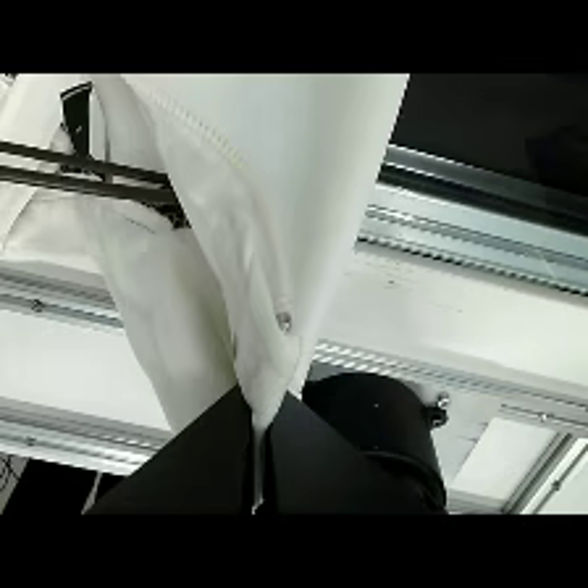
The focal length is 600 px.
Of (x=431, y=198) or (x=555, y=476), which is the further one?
(x=555, y=476)

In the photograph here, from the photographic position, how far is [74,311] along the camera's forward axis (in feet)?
1.377

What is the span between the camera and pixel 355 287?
1.302 feet

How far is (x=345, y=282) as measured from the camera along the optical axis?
396mm

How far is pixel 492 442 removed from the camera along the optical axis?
1.564 ft

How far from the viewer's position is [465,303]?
0.400m

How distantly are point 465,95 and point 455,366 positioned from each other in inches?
7.33

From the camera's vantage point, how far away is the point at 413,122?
33.7 cm

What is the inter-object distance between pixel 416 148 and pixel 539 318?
0.150 meters

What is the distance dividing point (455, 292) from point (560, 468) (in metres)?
0.202

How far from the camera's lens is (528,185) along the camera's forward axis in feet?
1.161

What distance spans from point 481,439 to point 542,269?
0.505 feet

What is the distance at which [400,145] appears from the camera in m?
0.345

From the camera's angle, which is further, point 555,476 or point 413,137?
point 555,476

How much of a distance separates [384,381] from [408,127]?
6.95 inches

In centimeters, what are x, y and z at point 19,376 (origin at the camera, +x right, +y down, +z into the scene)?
(-18.0, 3.8, 45.9)

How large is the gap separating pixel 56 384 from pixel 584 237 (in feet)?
1.242

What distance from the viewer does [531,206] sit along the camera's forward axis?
0.361 metres

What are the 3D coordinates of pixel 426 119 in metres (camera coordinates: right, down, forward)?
(0.095, -0.116, 0.336)

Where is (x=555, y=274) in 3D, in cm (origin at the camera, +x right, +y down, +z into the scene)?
(19.0, -3.3, 38.3)
